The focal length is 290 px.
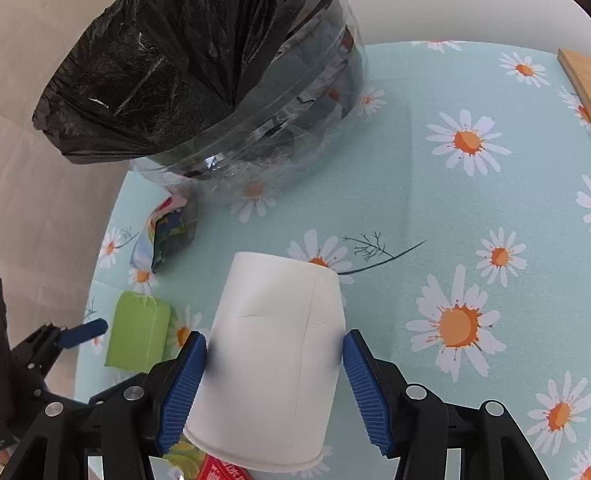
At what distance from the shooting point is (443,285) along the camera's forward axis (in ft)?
0.533

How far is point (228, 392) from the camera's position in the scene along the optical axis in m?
0.099

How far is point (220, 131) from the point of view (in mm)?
147

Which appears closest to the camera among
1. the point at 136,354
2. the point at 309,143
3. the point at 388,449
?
the point at 388,449

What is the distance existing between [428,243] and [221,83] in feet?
0.502

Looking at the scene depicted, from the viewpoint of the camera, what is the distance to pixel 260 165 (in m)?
0.186

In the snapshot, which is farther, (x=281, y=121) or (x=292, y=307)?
(x=281, y=121)

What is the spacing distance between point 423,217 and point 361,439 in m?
0.151

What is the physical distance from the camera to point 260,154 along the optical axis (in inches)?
6.97

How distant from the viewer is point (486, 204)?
0.165 m

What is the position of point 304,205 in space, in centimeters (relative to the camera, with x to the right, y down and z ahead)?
(0.7, -2.7, 22.6)

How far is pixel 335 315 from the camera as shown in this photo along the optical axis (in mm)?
123

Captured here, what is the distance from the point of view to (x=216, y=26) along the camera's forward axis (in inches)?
3.50

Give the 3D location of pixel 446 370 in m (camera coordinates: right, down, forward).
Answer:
(0.093, 0.075, 0.143)

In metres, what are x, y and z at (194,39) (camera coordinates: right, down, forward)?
(-0.038, -0.083, 0.091)

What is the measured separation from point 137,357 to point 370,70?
0.354m

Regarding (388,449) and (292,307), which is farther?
(292,307)

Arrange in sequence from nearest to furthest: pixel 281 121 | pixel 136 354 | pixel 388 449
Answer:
pixel 388 449, pixel 281 121, pixel 136 354

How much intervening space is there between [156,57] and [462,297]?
0.204 m

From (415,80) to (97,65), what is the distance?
0.250 metres

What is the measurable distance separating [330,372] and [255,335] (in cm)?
3.7

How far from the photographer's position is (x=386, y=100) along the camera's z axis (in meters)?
0.228

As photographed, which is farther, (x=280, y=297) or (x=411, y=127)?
(x=411, y=127)
